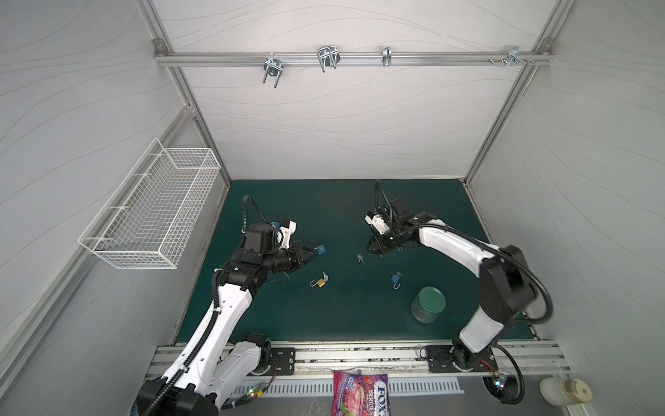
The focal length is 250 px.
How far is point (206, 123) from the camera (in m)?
1.021
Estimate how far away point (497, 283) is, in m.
0.468
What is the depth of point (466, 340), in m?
0.644
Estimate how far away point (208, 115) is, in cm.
100.0
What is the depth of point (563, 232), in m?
0.755
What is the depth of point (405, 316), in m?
0.841
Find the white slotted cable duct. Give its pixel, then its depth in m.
(434, 386), 0.718 m
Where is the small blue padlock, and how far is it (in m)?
(395, 278), 0.917 m
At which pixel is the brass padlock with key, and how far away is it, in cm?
(321, 283), 90.2 cm
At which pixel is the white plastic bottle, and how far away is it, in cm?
(560, 392), 64.8 cm
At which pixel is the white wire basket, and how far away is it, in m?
(148, 223), 0.692 m
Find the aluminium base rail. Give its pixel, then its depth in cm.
(315, 358), 76.3 cm
